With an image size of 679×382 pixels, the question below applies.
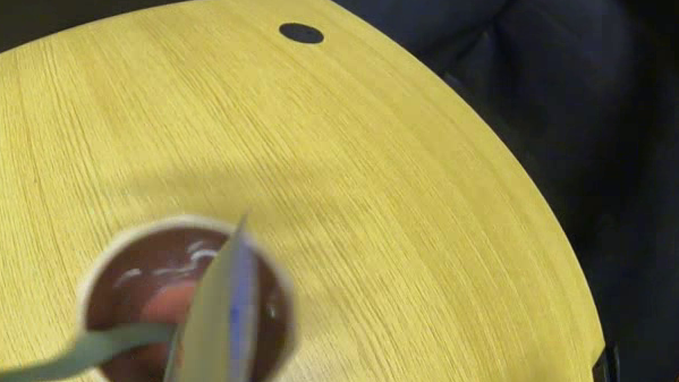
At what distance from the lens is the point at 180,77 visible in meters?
0.260

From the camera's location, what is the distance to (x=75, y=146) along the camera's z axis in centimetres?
19.8

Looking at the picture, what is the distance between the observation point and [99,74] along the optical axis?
0.238 m

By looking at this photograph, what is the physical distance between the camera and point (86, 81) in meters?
0.231

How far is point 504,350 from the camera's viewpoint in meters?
0.242

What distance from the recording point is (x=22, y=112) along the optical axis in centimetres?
19.6

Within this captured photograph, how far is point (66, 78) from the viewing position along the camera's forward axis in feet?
0.741

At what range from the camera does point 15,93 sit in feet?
0.665
